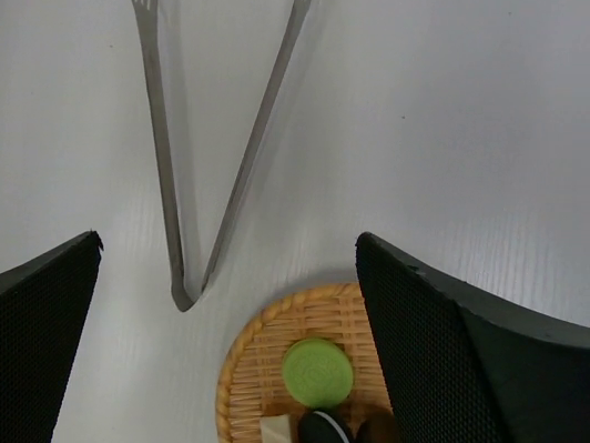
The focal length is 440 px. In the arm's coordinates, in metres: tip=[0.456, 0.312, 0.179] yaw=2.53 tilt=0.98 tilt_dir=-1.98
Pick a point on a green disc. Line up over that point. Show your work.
Green disc: at (316, 371)
Going straight down, the gripper lands at: (292, 227)
Gap right in the picture ≈ 0.017 m
Gap up in the picture ≈ -0.089 m
Picture right, in the arm's axes = (cos(yaw), sin(yaw)) = (cos(2.53), sin(2.53)) = (-0.819, 0.574)
Picture up, in the arm's axes = (-sin(yaw), cos(yaw)) = (-0.574, -0.819)
Move = gap right × picture right + gap up × picture up = 0.017 × (-0.819, 0.574) + (-0.089) × (-0.574, -0.819) = (0.037, 0.083) m
Target = tip + move = (0.456, 0.312) + (0.037, 0.083) = (0.493, 0.395) m
Distance to move = √(0.037² + 0.083²) = 0.091 m
Lined up before the move (within 0.02 m)? 0.091 ≥ 0.02, so no
